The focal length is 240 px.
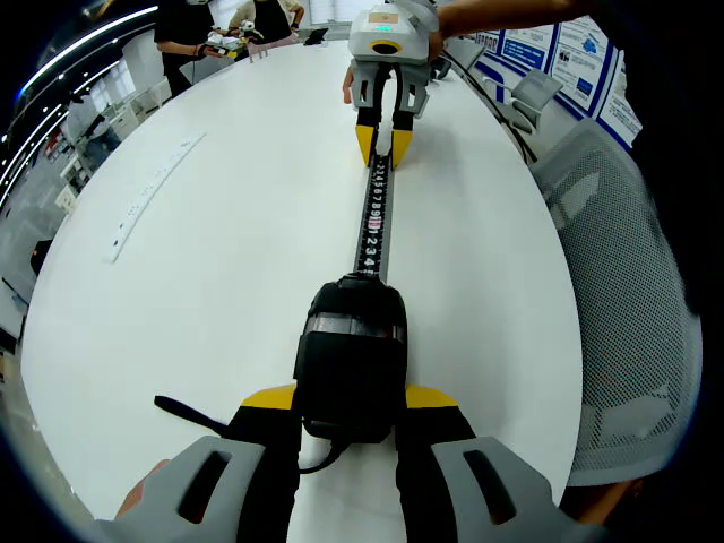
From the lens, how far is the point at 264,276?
199 mm

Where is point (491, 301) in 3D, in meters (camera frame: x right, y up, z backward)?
(0.120, -0.023, -0.189)

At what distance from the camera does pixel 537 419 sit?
0.451 ft

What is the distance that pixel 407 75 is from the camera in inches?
7.25

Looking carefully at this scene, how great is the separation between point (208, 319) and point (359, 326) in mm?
159

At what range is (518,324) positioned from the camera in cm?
17.8

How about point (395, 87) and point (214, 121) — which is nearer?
point (214, 121)

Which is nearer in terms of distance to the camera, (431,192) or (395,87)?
(431,192)

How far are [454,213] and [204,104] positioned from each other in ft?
2.439

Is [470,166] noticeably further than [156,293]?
Yes

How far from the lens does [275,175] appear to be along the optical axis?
0.262m

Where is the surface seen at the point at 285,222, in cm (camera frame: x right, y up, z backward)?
(-7.1, 5.3, -22.6)

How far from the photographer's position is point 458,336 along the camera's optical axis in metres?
0.176

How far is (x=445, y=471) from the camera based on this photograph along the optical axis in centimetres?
4.8

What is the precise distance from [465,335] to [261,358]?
0.533 feet

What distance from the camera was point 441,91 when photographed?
44.0 cm

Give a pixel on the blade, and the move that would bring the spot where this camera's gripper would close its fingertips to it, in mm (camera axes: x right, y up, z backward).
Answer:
(372, 221), offset (11, 109, -102)

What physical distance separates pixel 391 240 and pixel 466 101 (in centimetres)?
49.3

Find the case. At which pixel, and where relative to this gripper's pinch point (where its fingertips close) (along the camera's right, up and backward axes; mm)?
[352, 341], offset (-5, 34, 27)
